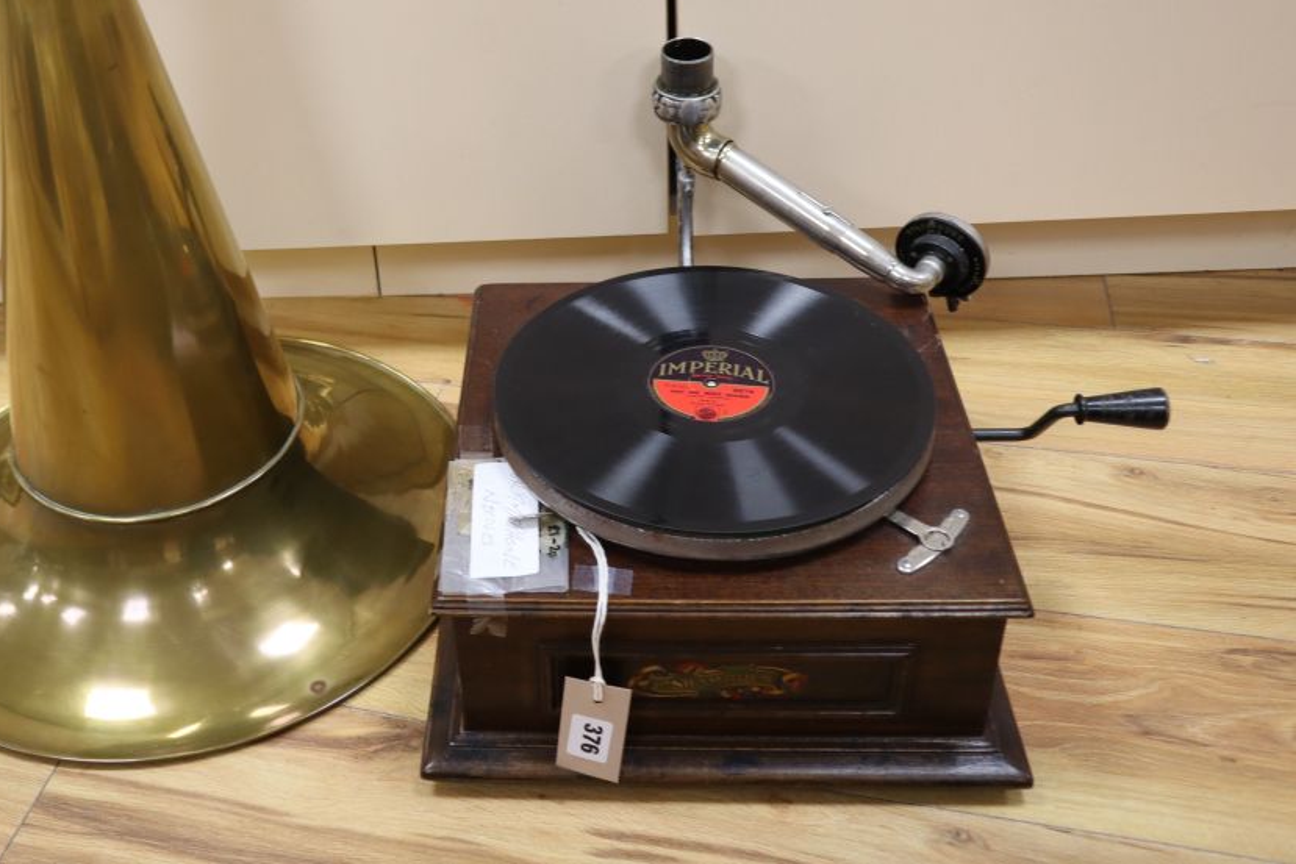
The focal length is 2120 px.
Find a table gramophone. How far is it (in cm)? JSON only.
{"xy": [748, 506], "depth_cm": 111.0}
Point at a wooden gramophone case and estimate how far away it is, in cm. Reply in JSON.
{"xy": [751, 631], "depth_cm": 111.2}
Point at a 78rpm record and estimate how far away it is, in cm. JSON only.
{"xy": [713, 413], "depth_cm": 116.8}
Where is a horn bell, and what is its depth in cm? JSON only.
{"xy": [141, 383], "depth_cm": 121.8}
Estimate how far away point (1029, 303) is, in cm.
154.4
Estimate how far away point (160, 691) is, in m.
1.224
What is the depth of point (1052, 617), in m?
1.257
